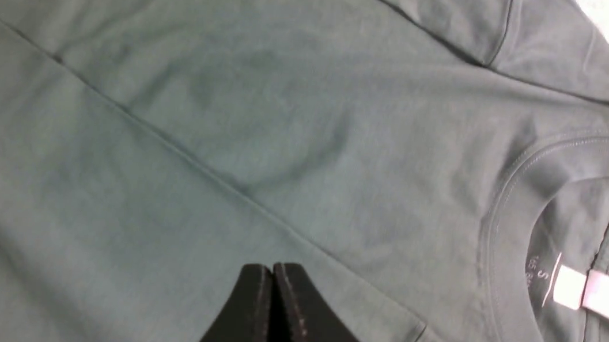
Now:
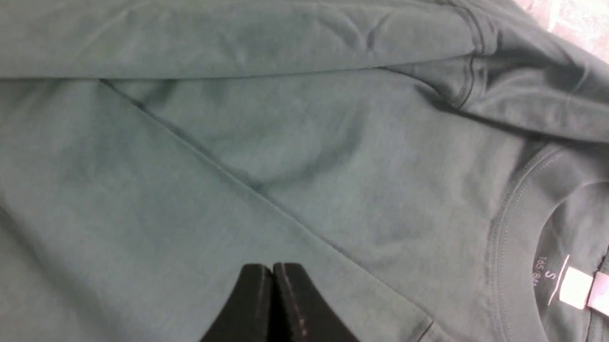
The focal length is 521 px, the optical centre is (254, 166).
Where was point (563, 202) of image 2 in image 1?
[553, 198]
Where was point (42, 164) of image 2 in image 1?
[23, 170]
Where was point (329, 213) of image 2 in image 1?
[318, 215]
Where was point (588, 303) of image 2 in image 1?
[583, 303]
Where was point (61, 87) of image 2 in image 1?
[46, 92]
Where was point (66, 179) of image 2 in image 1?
[48, 185]
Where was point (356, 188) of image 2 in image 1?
[344, 189]
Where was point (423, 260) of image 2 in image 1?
[414, 262]
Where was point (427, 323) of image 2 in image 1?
[420, 328]
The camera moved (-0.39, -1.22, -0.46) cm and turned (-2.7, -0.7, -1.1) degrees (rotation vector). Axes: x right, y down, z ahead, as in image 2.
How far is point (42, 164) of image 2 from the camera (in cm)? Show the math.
Same point in image 1: (23, 170)
Lens distortion: small
Corrected for the turn = (23, 170) rotated by (2.7, 0.7, 1.1) degrees = (31, 141)
Parallax in y = 141 - 164 = -23 px
Pixels from centre = 141 - 166 = -25 px
Depth = (focal length * move down - pixels from centre * move ahead) / parallax = (521 * (-1.22) - (-25) * (-0.46)) / (-23) = (-635.62 - 11.5) / (-23) = -647.12 / (-23) = 28.1 cm
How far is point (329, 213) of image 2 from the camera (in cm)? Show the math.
Same point in image 1: (318, 215)
Lens distortion: small
Corrected for the turn = (318, 215) rotated by (2.7, 0.7, 1.1) degrees = (324, 192)
Parallax in y = 192 - 213 = -21 px
Pixels from centre = 192 - 166 = 26 px
Depth = (focal length * move down - pixels from centre * move ahead) / parallax = (521 * (-1.22) - 26 * (-0.46)) / (-21) = (-635.62 - (-11.96)) / (-21) = -623.66 / (-21) = 29.7 cm
